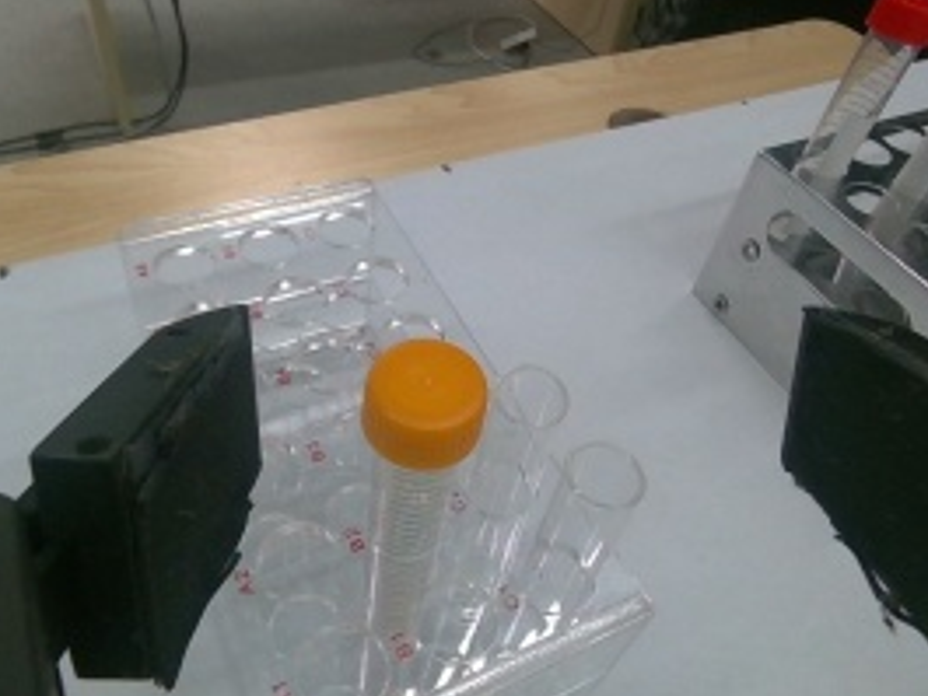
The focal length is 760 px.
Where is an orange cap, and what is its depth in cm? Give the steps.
Location: (425, 379)
Edge pixels: (423, 341), (423, 470)
Span in pixels = 470 − 341 = 129 px
Physical span ≈ 2.2 cm
Distance = focal length × physical span / span in pixels = 760 × 2.2 / 129 = 13.0 cm
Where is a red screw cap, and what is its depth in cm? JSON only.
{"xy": [905, 19], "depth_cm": 23.0}
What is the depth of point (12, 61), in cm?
168.9
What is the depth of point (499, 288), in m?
0.320
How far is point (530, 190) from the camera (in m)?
0.368
